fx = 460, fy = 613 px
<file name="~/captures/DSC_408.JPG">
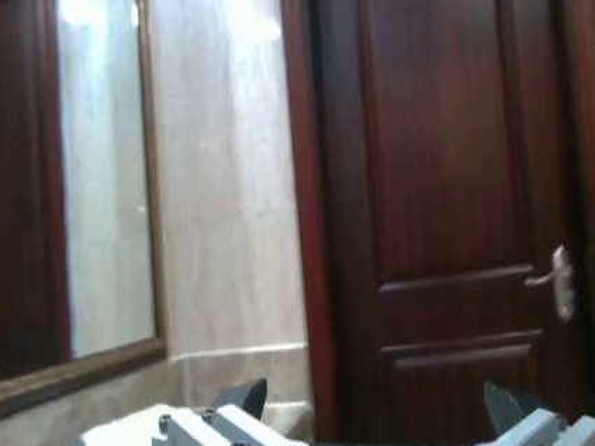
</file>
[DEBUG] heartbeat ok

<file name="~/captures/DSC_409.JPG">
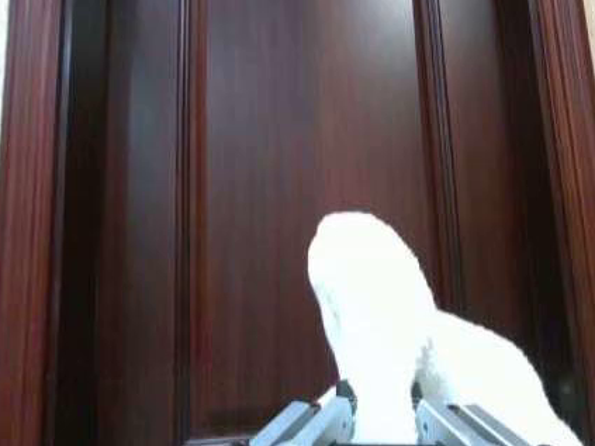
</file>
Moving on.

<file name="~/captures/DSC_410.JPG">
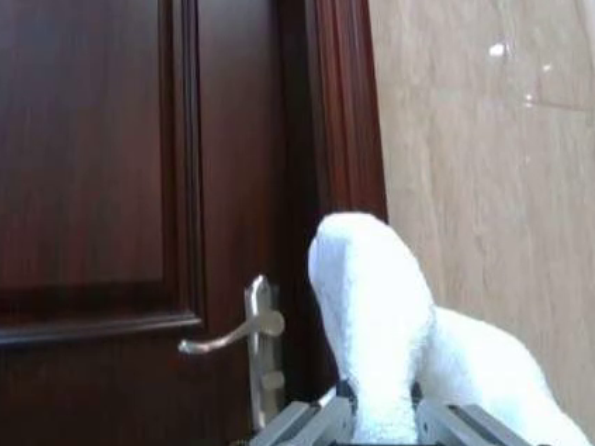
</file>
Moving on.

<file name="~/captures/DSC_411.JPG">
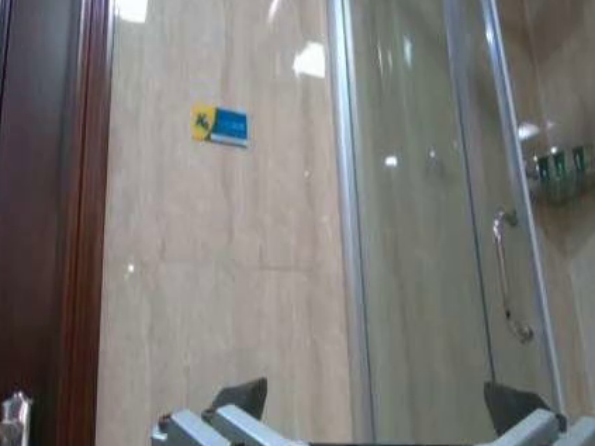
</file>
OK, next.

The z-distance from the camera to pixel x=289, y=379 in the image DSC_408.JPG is four feet.
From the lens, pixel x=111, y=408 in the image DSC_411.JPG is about three feet away.
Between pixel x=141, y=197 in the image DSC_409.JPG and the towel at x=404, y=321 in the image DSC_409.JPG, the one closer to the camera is the towel at x=404, y=321 in the image DSC_409.JPG.
